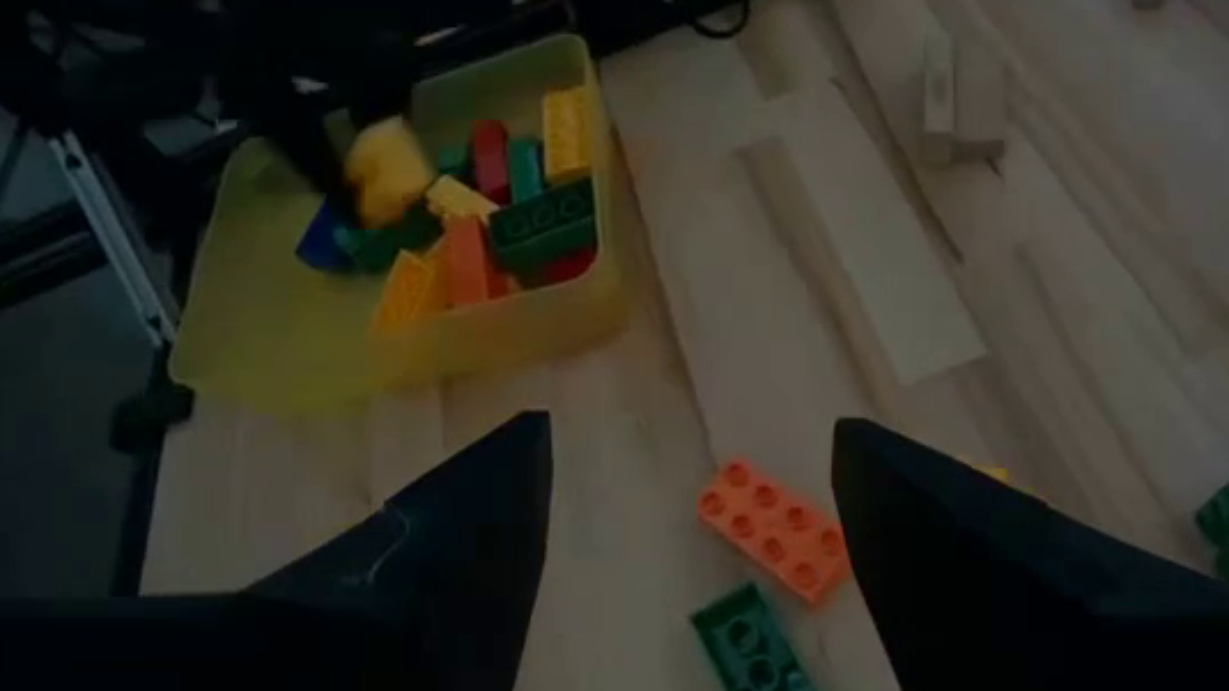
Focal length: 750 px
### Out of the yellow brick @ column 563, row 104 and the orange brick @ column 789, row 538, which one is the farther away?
yellow brick

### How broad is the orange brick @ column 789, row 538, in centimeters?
3

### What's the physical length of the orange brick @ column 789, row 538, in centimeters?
6

